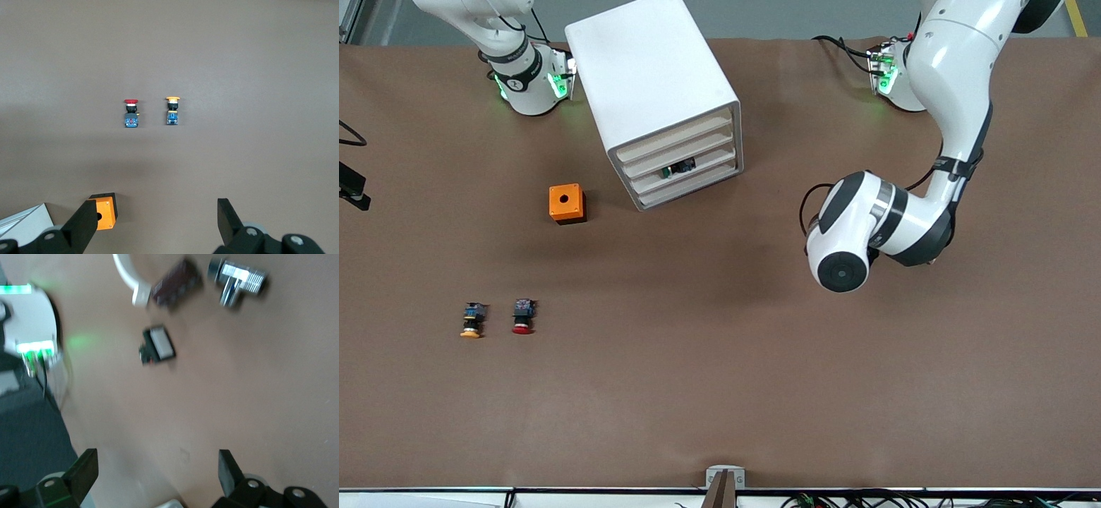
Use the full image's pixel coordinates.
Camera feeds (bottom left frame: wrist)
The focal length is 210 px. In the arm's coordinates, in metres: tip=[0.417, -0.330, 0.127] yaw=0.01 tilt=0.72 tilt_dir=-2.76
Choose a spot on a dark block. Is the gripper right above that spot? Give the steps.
Dark block: at (176, 283)
Going straight down, the gripper lands at: (230, 403)
Gap right in the image ≈ -0.065 m
Gap up in the image ≈ 0.144 m
Image right, in the arm's axes = (cos(yaw), sin(yaw)) = (cos(0.01), sin(0.01)) = (1.000, 0.010)
Image up, in the arm's axes = (-sin(yaw), cos(yaw)) = (-0.010, 1.000)
Move = gap right · image right + gap up · image up = -0.065 · (1.000, 0.010) + 0.144 · (-0.010, 1.000) = (-0.066, 0.143) m
Target = tip + move = (0.417, -0.330) + (-0.066, 0.143) = (0.351, -0.187) m
Distance to move = √((-0.066)² + 0.143²) = 0.157 m
Lined up (within 0.02 m)? 0.157 ≥ 0.02, so no
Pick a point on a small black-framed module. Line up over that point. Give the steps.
Small black-framed module: at (158, 345)
Going straight down, the gripper lands at: (230, 403)
Gap right in the image ≈ -0.097 m
Gap up in the image ≈ 0.069 m
Image right, in the arm's axes = (cos(yaw), sin(yaw)) = (cos(0.01), sin(0.01)) = (1.000, 0.010)
Image up, in the arm's axes = (-sin(yaw), cos(yaw)) = (-0.010, 1.000)
Move = gap right · image right + gap up · image up = -0.097 · (1.000, 0.010) + 0.069 · (-0.010, 1.000) = (-0.098, 0.068) m
Target = tip + move = (0.417, -0.330) + (-0.098, 0.068) = (0.319, -0.262) m
Distance to move = √((-0.098)² + 0.068²) = 0.119 m
Lined up before the move (within 0.02 m)? 0.119 ≥ 0.02, so no
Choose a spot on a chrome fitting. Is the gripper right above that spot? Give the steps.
Chrome fitting: at (237, 281)
Going straight down, the gripper lands at: (230, 403)
Gap right in the image ≈ 0.006 m
Gap up in the image ≈ 0.140 m
Image right, in the arm's axes = (cos(yaw), sin(yaw)) = (cos(0.01), sin(0.01)) = (1.000, 0.010)
Image up, in the arm's axes = (-sin(yaw), cos(yaw)) = (-0.010, 1.000)
Move = gap right · image right + gap up · image up = 0.006 · (1.000, 0.010) + 0.140 · (-0.010, 1.000) = (0.005, 0.140) m
Target = tip + move = (0.417, -0.330) + (0.005, 0.140) = (0.422, -0.190) m
Distance to move = √(0.005² + 0.140²) = 0.140 m
Lined up (within 0.02 m)? 0.140 ≥ 0.02, so no
